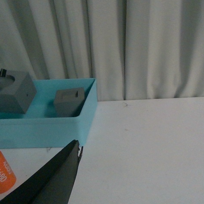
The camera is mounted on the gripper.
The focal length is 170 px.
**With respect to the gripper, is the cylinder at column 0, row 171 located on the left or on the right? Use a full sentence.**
To line up with the cylinder at column 0, row 171, the gripper must shift left.

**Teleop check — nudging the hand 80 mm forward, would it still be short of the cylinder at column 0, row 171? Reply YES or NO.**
YES

